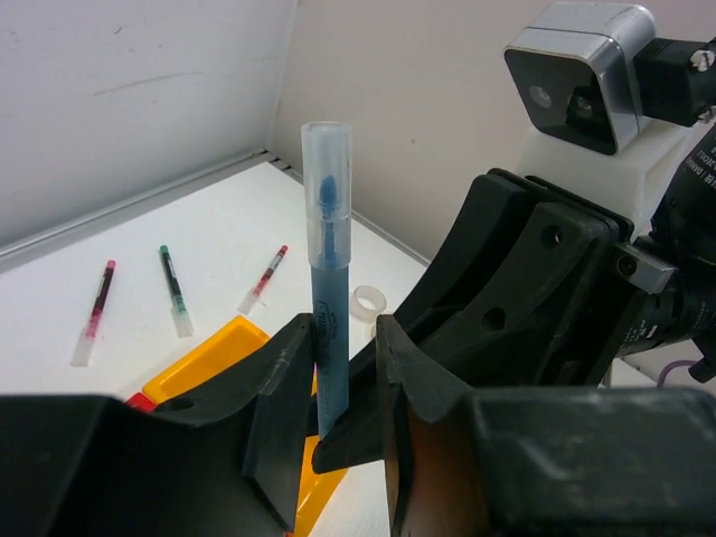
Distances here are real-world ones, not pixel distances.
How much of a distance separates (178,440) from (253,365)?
0.051m

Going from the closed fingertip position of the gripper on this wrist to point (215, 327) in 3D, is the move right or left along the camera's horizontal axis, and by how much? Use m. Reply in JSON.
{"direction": "left", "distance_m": 0.165}

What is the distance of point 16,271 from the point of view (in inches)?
18.56

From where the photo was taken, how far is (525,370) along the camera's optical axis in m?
0.146

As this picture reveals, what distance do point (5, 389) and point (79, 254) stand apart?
0.596 feet

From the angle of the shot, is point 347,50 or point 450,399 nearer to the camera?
point 450,399

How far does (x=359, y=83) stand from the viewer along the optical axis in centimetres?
74.5

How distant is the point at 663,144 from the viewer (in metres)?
0.136

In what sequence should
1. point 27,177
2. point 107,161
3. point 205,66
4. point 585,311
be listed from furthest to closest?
point 205,66 > point 107,161 > point 27,177 > point 585,311

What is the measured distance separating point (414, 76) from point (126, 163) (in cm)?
45.5

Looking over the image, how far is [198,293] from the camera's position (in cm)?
53.6

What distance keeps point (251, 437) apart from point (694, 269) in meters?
0.194

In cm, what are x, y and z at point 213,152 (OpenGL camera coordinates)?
(-26.0, 21.3, -76.5)

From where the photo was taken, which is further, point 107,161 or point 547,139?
point 107,161

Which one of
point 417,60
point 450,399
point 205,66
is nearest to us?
point 450,399

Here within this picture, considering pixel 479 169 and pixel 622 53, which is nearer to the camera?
pixel 622 53

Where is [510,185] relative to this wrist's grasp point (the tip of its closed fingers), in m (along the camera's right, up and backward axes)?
(0.060, 0.049, -0.009)

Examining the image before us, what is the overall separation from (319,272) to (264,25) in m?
0.717

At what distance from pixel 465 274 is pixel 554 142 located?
0.057 metres

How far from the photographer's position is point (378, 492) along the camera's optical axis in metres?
0.441

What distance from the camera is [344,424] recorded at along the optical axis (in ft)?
0.496

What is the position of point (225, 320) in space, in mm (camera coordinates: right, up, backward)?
(-162, -56, -523)

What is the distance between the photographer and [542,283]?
137 mm

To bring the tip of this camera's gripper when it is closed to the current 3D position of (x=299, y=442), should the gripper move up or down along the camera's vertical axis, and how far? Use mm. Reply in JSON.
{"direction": "down", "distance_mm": 28}

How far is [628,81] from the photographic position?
128mm

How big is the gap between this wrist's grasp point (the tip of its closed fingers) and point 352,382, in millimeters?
26

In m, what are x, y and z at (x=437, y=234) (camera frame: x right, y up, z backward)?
(0.143, 0.074, -0.816)
